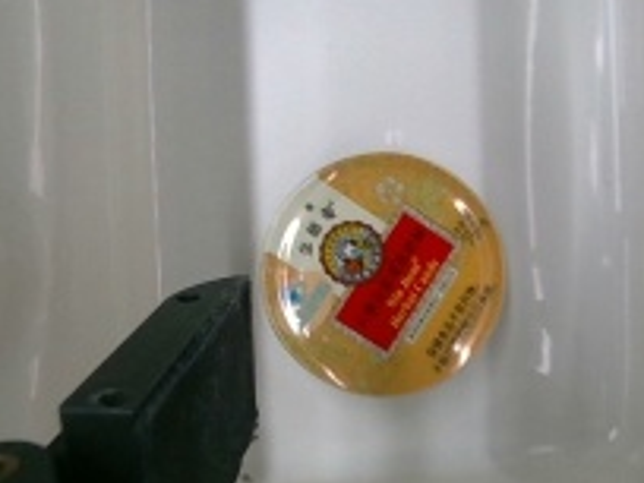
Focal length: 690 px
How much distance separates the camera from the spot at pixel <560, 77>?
22.8 cm.
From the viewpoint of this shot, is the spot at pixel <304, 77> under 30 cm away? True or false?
True.
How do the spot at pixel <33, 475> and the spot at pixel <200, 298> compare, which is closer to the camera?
The spot at pixel <33, 475>.
